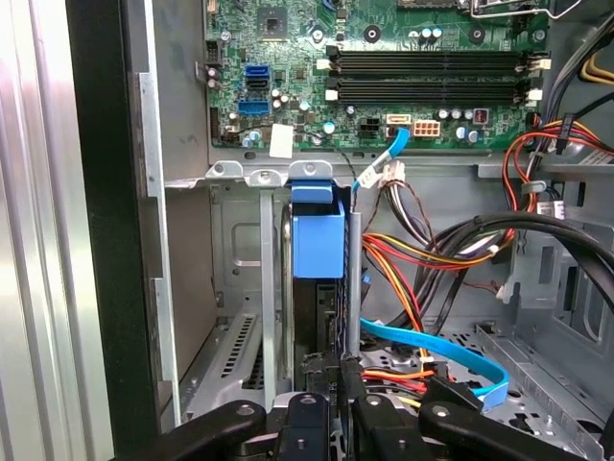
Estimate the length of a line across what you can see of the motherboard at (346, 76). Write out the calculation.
Real size ≈ 24.1 cm
Edge pixels: (206, 76), (541, 76)
Size in pixels = 541 - 206 = 335 px
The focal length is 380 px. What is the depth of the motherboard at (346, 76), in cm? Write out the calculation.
Depth = focal length · real size / size in pixels = 380 · 24.1 / 335 = 27.3 cm
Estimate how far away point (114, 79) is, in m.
0.131
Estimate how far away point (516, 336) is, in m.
0.314
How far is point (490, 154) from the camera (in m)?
0.295
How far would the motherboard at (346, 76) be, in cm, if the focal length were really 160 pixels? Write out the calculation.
Depth = focal length · real size / size in pixels = 160 · 24.1 / 335 = 11.5 cm
